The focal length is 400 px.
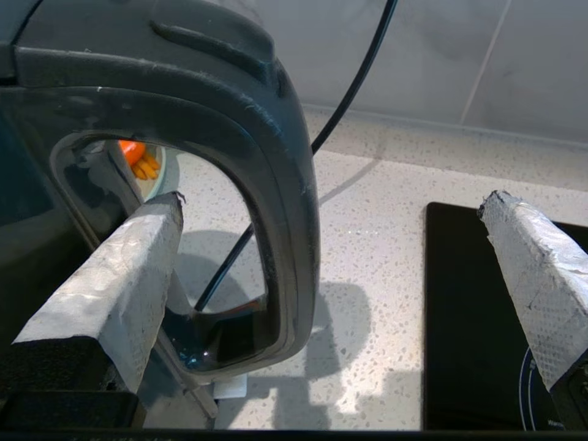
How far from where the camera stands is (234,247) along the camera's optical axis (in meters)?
0.339

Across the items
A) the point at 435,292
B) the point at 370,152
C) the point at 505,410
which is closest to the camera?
the point at 505,410

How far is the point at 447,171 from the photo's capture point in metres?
0.390

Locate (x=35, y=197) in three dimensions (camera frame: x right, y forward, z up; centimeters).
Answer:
(-6.5, 10.1, 0.6)

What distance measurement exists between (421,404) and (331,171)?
0.226 metres

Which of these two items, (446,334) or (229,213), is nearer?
(446,334)

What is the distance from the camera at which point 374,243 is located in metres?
0.349

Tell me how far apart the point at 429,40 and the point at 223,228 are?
233mm

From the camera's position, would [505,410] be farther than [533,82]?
No

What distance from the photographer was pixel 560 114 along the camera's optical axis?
340 millimetres

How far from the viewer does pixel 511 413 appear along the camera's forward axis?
9.95 inches

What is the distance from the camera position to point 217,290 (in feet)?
1.058

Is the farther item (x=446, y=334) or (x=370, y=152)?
(x=370, y=152)

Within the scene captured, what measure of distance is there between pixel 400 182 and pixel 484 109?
96 millimetres

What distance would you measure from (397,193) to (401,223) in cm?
3.4

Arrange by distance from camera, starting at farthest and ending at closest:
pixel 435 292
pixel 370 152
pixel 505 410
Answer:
pixel 370 152 > pixel 435 292 > pixel 505 410

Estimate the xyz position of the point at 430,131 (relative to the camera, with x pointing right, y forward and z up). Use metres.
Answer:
(0.128, 0.370, 0.083)

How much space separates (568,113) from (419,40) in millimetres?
147

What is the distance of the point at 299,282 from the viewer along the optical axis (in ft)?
0.429

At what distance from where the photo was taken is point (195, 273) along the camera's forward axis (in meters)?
0.332

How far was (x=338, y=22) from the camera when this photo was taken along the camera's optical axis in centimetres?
31.3

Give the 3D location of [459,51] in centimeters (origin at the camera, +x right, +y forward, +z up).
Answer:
(13.2, 31.6, 13.5)

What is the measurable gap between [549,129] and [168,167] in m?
0.359
